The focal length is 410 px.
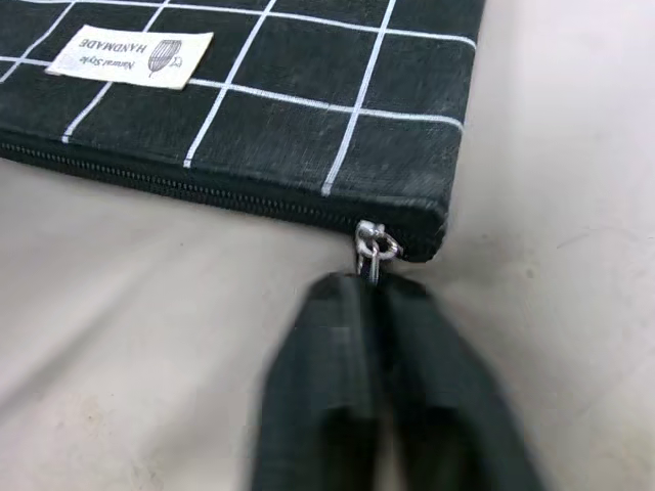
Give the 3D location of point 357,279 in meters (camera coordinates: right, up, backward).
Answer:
(0.008, -0.008, -0.088)

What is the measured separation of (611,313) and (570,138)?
0.183 ft

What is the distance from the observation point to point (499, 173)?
0.392 feet

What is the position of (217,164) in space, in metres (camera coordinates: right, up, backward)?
(-0.028, 0.022, -0.108)

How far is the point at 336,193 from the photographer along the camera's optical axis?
98 millimetres

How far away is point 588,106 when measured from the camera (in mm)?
127

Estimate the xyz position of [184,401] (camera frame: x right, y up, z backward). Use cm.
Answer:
(-3.3, -3.8, -9.7)

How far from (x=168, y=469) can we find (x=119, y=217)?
0.075m

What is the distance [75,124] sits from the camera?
4.77 inches

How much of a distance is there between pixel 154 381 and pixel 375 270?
2.43 inches

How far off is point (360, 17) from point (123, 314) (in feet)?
0.388

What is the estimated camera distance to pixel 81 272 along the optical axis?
0.387 feet

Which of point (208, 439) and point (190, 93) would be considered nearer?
point (208, 439)

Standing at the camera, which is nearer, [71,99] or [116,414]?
[116,414]

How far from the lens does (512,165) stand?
0.394ft

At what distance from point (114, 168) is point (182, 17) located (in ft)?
0.203

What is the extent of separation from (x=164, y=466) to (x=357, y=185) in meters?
0.079

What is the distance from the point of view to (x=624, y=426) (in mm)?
85

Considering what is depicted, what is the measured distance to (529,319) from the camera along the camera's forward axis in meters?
0.098

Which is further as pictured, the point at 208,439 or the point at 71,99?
the point at 71,99

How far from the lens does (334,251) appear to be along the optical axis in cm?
10.9
